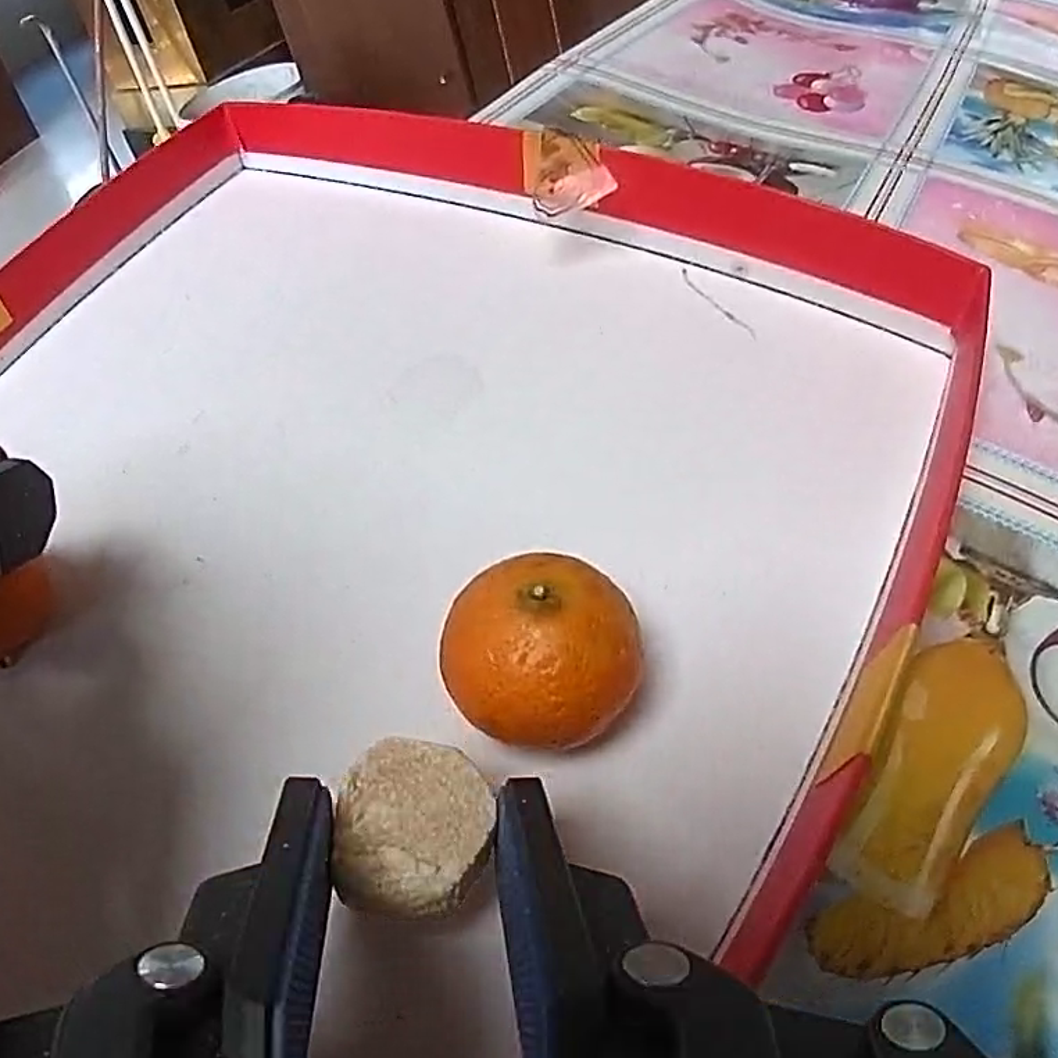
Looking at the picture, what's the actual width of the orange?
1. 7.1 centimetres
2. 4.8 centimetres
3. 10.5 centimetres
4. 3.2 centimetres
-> 4
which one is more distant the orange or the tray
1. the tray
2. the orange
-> 1
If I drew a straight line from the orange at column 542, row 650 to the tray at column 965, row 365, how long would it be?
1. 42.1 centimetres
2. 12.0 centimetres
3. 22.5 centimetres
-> 2
